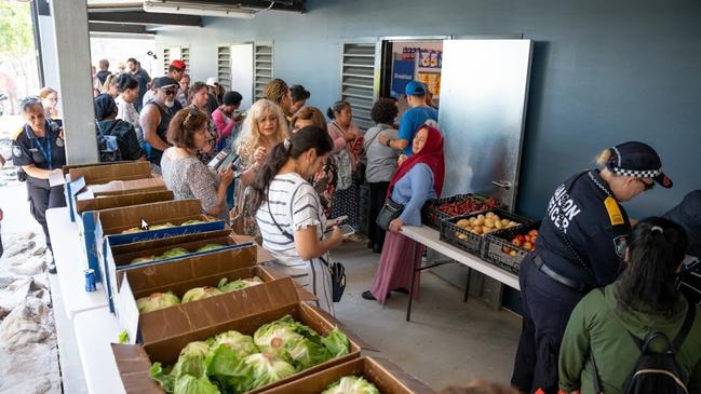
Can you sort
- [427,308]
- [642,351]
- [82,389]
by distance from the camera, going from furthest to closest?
[427,308] > [82,389] > [642,351]

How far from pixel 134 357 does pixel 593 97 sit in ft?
10.8

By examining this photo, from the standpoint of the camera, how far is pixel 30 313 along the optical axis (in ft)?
12.4

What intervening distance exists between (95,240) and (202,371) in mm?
1219

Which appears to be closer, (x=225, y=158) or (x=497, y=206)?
(x=225, y=158)

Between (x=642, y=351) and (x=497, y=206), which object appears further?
(x=497, y=206)

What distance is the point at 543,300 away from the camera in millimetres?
2514

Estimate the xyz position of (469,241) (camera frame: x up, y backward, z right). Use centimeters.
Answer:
(-31, -350, 84)

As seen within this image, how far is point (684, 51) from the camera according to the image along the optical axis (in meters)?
2.94

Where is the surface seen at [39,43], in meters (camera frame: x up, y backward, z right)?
(2.18, -7.04, -4.43)

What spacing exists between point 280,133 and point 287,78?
13.5ft

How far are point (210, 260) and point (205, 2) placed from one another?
533 cm

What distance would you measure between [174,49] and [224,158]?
10682 mm

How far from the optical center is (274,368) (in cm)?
141

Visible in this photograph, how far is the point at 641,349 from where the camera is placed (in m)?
1.84

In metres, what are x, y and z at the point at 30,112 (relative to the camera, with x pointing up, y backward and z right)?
(0.67, -3.91, -2.53)

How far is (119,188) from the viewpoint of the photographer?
2928 millimetres

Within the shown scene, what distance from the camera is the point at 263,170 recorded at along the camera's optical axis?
8.33 ft

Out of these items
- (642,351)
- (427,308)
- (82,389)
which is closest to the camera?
(642,351)

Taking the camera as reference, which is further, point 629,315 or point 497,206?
point 497,206

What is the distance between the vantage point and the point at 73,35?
3.53 metres

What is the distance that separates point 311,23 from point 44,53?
3.70 metres

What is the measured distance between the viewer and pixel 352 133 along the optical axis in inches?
205
